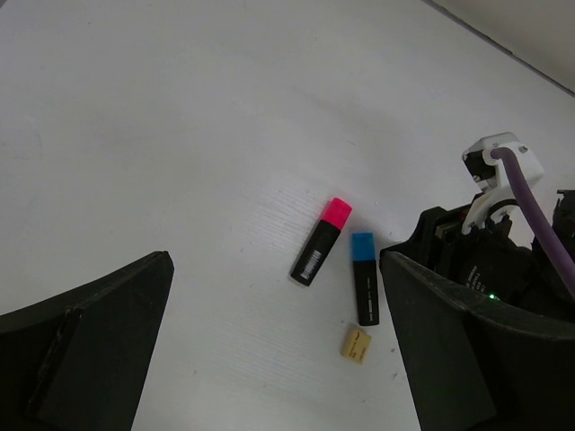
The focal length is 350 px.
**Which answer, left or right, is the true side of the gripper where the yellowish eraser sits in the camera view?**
right

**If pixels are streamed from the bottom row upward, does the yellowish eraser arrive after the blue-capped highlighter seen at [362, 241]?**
no

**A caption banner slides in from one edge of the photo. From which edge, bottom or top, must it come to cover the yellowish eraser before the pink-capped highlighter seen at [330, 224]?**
bottom

